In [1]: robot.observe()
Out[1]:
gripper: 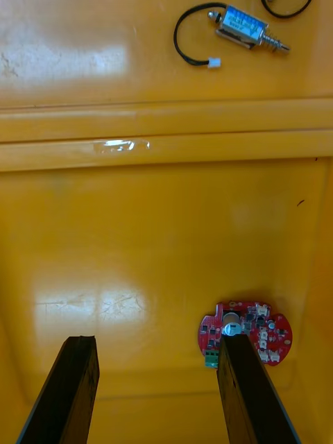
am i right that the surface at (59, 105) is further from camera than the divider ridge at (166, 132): yes
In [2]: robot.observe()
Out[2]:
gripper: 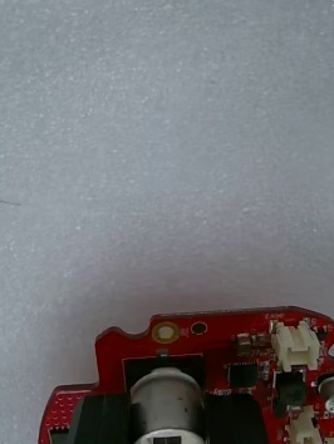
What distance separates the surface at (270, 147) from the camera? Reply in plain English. The distance from the camera to the surface at (270, 147) comes out to 11.0cm.
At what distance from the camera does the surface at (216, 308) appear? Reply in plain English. From the lens, the surface at (216, 308) is about 12.9cm away.
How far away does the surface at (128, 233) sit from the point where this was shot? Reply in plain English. In this image, the depth of the surface at (128, 233) is roughly 11.6cm.
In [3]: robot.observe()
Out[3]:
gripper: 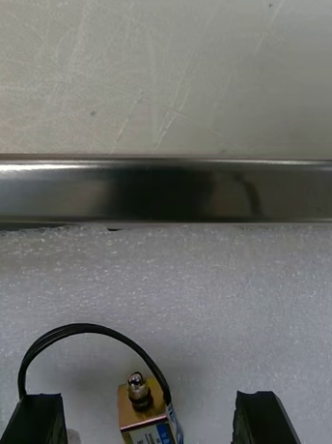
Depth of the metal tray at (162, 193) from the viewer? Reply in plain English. In this image, the depth of the metal tray at (162, 193) is roughly 7.4cm.
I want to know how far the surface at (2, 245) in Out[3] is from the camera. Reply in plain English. Relative to the camera, the surface at (2, 245) in Out[3] sits at a depth of 9.8cm.
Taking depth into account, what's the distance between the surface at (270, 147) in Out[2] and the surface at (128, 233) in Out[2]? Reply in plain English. The surface at (128, 233) in Out[2] lies at a distance from the surface at (270, 147) in Out[2] of about 3.8cm.
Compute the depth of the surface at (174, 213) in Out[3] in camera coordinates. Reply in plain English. Relative to the camera, the surface at (174, 213) in Out[3] sits at a depth of 7.6cm.
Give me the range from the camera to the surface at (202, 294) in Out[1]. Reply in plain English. The estimated depth of the surface at (202, 294) in Out[1] from the camera is 26.1cm.
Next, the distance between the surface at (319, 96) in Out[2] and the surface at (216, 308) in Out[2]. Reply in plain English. The surface at (319, 96) in Out[2] and the surface at (216, 308) in Out[2] sit about 5.9cm from each other.
